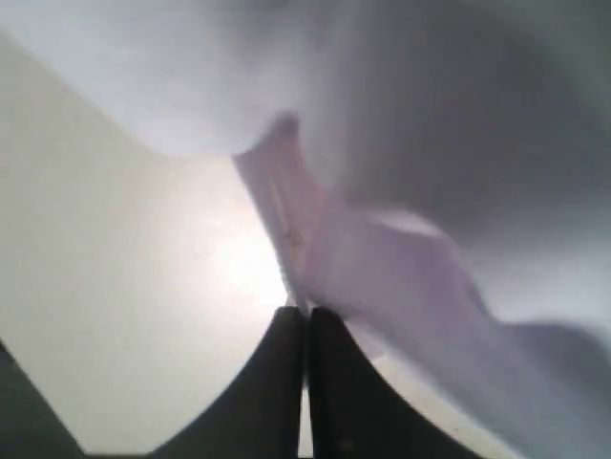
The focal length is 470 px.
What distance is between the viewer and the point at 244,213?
7.98 inches

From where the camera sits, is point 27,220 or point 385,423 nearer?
point 385,423

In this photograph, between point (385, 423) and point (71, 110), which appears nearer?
point (385, 423)

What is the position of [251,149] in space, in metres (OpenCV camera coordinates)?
(-0.019, -0.023, 0.173)

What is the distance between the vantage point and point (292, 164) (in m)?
0.171

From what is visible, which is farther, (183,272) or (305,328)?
(183,272)

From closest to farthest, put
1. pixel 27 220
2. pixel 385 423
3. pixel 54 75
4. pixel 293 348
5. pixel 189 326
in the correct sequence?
pixel 385 423
pixel 293 348
pixel 54 75
pixel 27 220
pixel 189 326

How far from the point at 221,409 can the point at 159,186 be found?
135 mm

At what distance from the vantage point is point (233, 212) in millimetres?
202

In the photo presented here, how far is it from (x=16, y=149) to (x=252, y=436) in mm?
163

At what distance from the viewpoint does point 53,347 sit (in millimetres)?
281

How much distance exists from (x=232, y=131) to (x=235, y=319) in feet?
0.417

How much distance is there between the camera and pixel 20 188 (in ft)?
0.640

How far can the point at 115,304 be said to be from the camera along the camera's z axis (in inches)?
9.92

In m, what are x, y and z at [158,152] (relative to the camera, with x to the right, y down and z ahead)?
(-0.056, -0.022, 0.180)

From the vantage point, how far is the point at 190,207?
0.201m

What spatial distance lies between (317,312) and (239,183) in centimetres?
9.0

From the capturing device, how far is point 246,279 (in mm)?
235

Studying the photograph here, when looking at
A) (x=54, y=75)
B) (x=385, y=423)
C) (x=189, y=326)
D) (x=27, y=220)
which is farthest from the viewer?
(x=189, y=326)

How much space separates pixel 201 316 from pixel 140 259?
5.1 cm

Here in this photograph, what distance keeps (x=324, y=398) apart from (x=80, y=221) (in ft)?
0.542

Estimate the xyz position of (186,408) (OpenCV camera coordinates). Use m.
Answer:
(-0.082, 0.138, 0.332)

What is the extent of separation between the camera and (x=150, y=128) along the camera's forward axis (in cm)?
17.0
